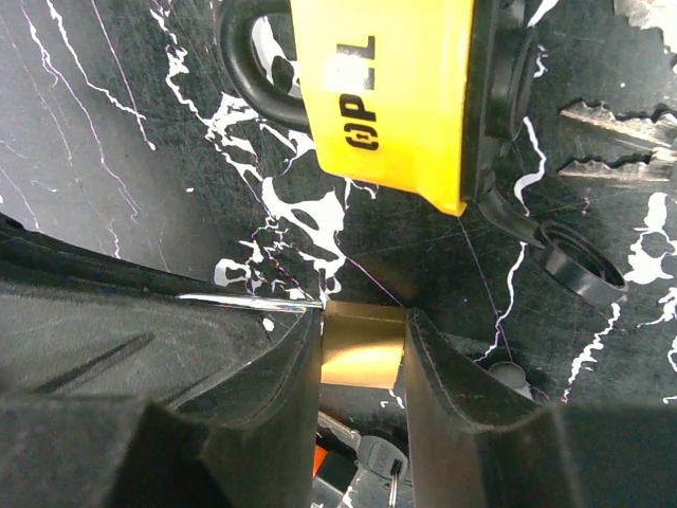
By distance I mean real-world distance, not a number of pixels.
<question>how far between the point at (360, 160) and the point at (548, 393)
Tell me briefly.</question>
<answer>Roughly 104 millimetres.</answer>
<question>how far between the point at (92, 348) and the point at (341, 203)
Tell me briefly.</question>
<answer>Roughly 79 millimetres.</answer>
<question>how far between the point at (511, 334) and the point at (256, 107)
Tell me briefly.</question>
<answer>Roughly 97 millimetres.</answer>
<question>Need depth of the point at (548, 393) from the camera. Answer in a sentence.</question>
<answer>The depth is 144 millimetres.</answer>
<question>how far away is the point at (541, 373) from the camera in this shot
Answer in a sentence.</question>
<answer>I'd estimate 141 millimetres.</answer>
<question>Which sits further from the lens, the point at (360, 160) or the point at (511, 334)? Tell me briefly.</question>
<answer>Looks like the point at (511, 334).</answer>
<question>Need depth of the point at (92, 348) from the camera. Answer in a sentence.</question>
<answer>It's 129 millimetres away.</answer>
